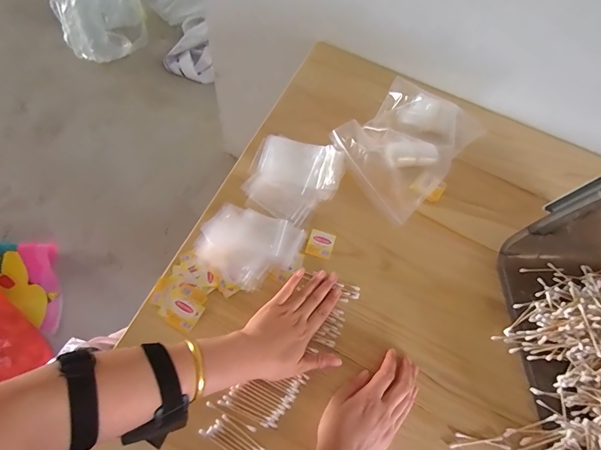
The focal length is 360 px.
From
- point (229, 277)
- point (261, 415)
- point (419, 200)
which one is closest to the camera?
point (261, 415)

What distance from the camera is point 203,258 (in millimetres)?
532

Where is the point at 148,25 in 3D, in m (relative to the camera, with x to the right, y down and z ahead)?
(-0.565, -0.739, 1.352)

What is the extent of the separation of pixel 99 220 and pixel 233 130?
492 mm

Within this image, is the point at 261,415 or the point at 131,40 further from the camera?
the point at 131,40

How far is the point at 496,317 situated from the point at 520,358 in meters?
0.062

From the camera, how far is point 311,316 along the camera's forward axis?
1.613 ft

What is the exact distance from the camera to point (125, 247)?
1052 millimetres

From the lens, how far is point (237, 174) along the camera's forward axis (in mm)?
587

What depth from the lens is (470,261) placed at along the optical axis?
22.29 inches

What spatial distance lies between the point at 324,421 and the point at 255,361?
120mm

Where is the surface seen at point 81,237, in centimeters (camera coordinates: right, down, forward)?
(-65.8, 4.0, 106.1)

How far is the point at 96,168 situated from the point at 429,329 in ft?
3.616

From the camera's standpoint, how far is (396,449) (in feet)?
1.487

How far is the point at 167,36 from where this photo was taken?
134.9 centimetres

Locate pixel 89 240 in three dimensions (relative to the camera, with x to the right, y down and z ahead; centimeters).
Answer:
(-63.5, 4.9, 106.0)

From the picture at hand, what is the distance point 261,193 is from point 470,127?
378 millimetres

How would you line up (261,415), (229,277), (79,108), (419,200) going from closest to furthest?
1. (261,415)
2. (229,277)
3. (419,200)
4. (79,108)

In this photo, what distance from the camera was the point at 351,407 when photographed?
1.414ft

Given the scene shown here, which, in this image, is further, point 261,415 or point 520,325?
point 520,325

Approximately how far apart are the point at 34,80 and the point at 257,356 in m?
1.430

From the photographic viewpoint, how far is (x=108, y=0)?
1.279 meters

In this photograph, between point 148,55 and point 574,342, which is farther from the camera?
point 148,55
